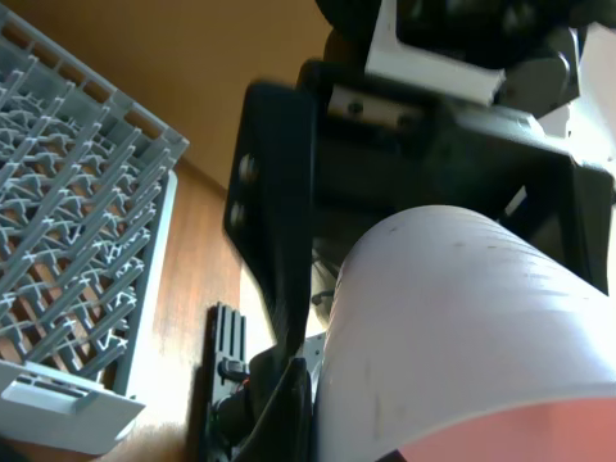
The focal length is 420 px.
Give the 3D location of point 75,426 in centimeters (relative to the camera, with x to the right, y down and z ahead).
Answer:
(-21.5, 18.1, 38.9)

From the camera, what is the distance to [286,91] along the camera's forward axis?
0.13 m

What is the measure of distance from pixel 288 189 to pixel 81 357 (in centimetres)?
45.8

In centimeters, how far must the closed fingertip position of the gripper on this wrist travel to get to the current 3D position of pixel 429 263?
3.7

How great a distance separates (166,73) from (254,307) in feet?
1.48

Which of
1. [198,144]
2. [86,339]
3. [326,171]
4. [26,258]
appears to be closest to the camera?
[326,171]

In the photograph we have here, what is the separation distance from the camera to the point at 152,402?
0.51 metres

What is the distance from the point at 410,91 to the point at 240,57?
0.67 m

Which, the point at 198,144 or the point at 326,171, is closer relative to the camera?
the point at 326,171

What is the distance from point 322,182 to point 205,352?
0.52 meters

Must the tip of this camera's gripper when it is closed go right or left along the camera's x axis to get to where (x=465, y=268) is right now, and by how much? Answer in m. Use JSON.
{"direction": "right", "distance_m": 0.028}

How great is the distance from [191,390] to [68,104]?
0.47 m

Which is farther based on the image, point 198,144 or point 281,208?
point 198,144

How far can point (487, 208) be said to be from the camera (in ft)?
0.57

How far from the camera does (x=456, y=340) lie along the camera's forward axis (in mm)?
59

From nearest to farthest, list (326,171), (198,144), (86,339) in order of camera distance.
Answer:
(326,171)
(86,339)
(198,144)

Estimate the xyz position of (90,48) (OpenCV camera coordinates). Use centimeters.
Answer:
(-36.7, -31.0, 71.4)

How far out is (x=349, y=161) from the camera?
16.6 centimetres

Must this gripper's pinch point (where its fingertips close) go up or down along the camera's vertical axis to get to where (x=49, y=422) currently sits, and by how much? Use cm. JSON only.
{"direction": "down", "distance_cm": 13.8}

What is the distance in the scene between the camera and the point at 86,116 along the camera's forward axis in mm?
666

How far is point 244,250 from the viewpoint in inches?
5.80

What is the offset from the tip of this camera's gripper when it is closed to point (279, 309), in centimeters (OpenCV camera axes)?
(-1.0, -1.2, 1.9)

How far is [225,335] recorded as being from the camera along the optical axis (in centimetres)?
64.3

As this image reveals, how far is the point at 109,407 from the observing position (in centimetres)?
37.9

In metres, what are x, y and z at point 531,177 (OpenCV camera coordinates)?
(0.088, -0.021, 0.160)

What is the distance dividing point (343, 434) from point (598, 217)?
131mm
